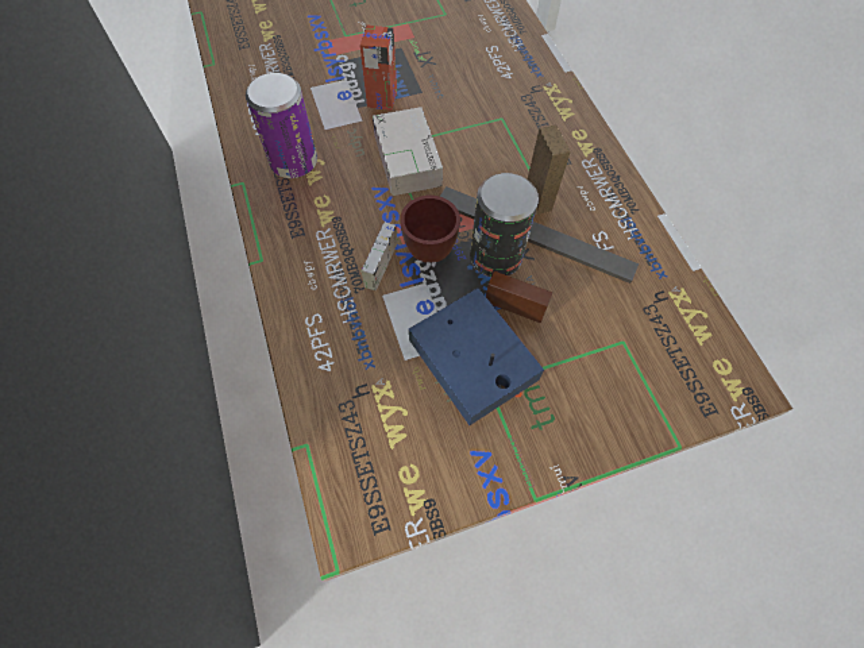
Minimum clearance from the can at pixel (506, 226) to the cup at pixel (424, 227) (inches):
0.6 in
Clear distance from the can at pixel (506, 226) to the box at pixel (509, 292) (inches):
0.6 in
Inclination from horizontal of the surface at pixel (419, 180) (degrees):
90°
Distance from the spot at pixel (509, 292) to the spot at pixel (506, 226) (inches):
3.1 in
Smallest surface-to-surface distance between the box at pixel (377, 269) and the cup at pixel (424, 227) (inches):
0.2 in
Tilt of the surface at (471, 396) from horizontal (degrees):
0°
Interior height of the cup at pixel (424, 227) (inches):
1.8 in
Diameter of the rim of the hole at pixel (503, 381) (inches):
0.7 in
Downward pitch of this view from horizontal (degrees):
63°
